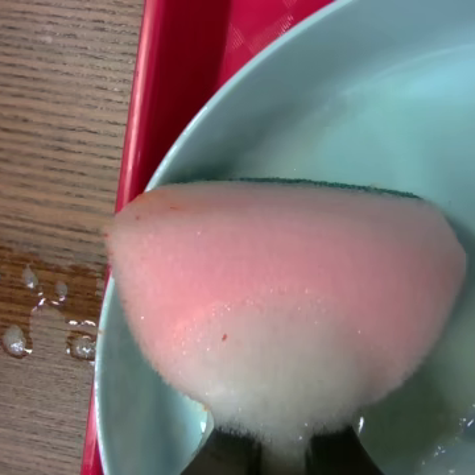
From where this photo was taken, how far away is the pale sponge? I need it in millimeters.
74 millimetres

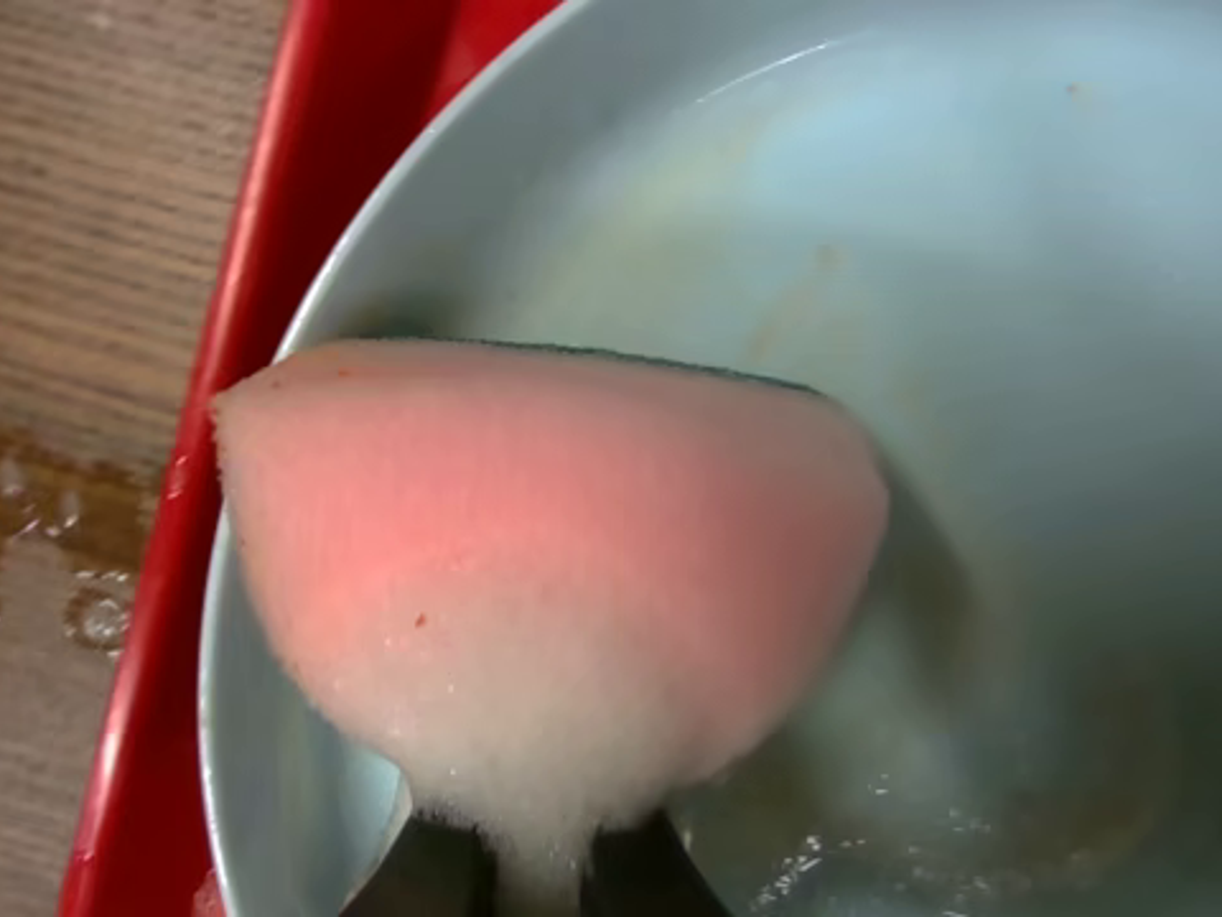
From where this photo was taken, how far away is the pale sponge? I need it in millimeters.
72 millimetres

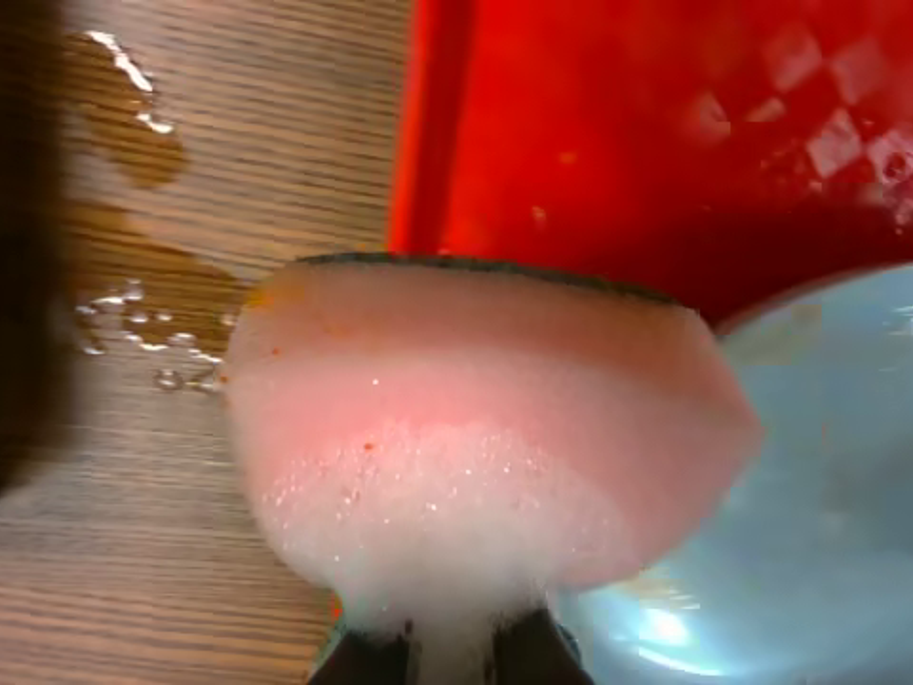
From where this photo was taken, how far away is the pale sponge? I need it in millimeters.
69 millimetres

